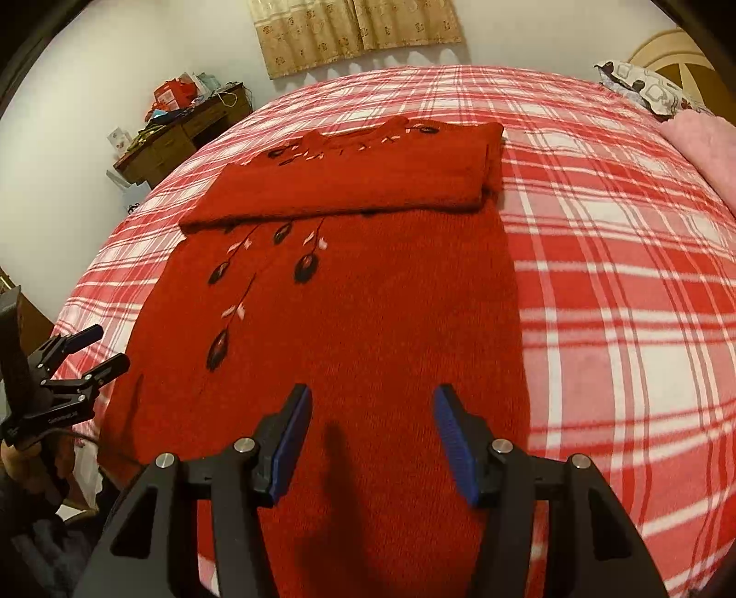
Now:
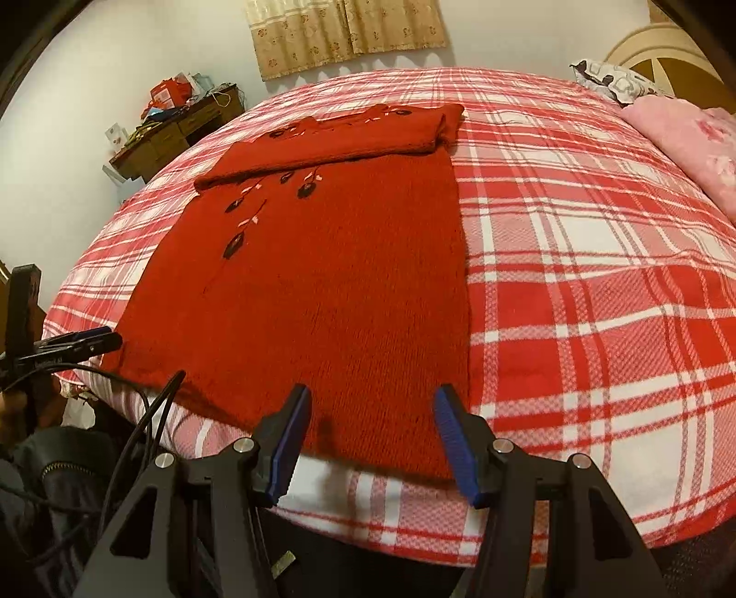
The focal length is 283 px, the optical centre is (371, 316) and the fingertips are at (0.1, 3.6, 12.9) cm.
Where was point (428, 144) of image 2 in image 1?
[471, 199]
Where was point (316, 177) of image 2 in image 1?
[319, 242]
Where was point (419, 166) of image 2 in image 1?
[460, 234]
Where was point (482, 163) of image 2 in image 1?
[541, 228]
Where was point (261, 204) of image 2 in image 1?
[249, 281]
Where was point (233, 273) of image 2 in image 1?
[217, 397]
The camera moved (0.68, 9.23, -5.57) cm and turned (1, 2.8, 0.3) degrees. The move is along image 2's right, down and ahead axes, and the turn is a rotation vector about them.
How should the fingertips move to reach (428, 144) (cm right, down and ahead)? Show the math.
Same point in image 1: (471, 199)
Lens distortion: too large to triangulate
Depth by eye: about 24.7 cm
Right of the camera: about 5.8 cm
Down from the camera: about -17.7 cm
Offset = (right, down, depth) - fingertips = (5.8, -17.7, 24.7) - (0.1, 3.6, 12.9) = (5.7, -21.3, 11.8) cm
If I closed now, would that point be between the fingertips? no
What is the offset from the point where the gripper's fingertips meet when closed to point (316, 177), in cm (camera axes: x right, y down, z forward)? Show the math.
Same point in image 1: (319, 242)
Lens distortion: too large to triangulate
Depth by eye: about 26.9 cm
Right of the camera: about -5.8 cm
Down from the camera: about -14.7 cm
Offset = (right, down, depth) - fingertips = (-5.8, -14.7, 26.9) - (0.1, 3.6, 12.9) = (-5.9, -18.3, 14.0) cm
If I closed now, would that point be between the fingertips? no
